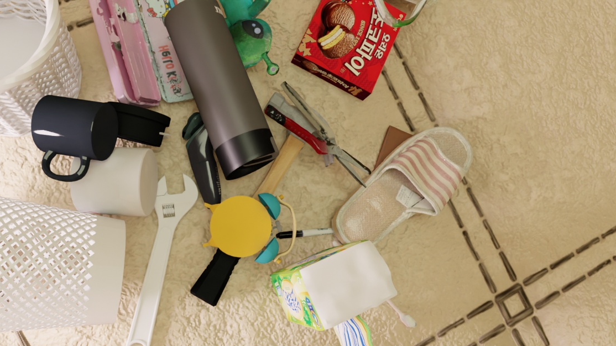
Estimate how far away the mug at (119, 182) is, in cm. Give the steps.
Edge pixels: (69, 184), (157, 184)
Actual size ≈ 12.1 cm
Size in the image = 157 - 69 = 88 px
Focal length ≈ 510 px
Depth = focal length * actual size / size in the image = 510 * 12.1 / 88 = 70.1 cm
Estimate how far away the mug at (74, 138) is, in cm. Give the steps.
Edge pixels: (30, 129), (118, 129)
Actual size ≈ 10.7 cm
Size in the image = 118 - 30 = 88 px
Depth = focal length * actual size / size in the image = 510 * 10.7 / 88 = 62.0 cm
